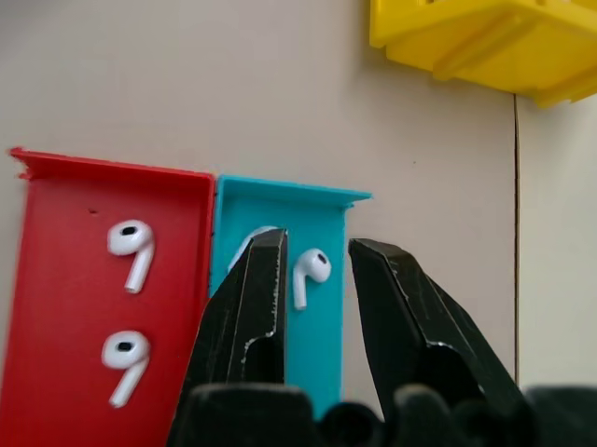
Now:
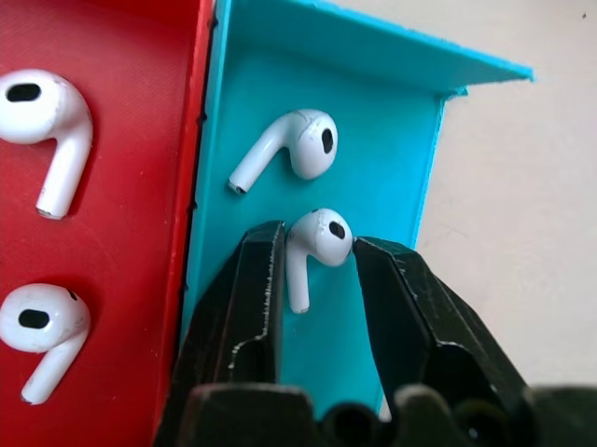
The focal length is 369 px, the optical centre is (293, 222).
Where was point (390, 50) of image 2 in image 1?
[301, 195]
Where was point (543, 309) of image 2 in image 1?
hidden
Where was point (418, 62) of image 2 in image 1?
[318, 199]
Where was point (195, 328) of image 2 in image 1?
on the gripper
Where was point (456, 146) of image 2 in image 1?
hidden
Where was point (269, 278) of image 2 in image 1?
on the gripper
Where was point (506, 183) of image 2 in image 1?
hidden
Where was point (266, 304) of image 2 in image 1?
on the gripper
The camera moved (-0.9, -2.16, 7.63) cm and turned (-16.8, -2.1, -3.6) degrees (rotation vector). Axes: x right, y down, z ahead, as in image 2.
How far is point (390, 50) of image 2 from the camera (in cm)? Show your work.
In image 1: (301, 195)
Lens distortion: small
With the camera's turn undone = (301, 195) rotated by (16.8, 2.1, 3.6) degrees = (321, 81)
Shift in x = 321 - 390 = -69 px
Pixels from centre = 321 - 293 = 28 px
Depth = (focal length * move right - pixels from centre * move ahead) / shift = (369 * (-0.9) - 28 * 7.63) / (-69) = (-332.1 - 213.64) / (-69) = -545.74 / (-69) = 7.9 cm
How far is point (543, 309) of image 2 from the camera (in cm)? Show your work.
In image 1: hidden, so can't triangulate
Estimated depth ~ 14.6 cm
